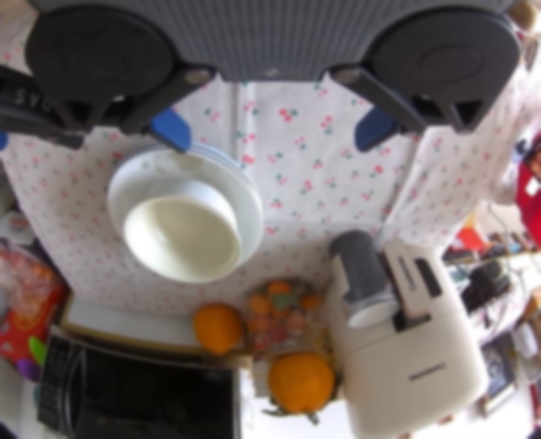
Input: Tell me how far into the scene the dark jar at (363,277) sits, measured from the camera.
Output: 28.6cm.
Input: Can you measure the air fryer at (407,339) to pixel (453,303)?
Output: 9.7cm.
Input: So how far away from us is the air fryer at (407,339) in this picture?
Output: 26.8cm.
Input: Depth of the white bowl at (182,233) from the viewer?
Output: 25.8cm.
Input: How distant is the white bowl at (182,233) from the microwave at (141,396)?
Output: 36.2cm.
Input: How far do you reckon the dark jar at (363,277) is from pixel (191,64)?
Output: 28.8cm.
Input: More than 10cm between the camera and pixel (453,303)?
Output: Yes.
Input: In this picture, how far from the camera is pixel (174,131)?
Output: 11.3cm.
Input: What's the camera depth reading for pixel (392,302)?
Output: 25.9cm.
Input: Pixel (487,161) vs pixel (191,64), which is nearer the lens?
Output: Pixel (191,64).
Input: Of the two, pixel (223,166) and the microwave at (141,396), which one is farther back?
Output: The microwave at (141,396).
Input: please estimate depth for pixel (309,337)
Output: 35.1cm.
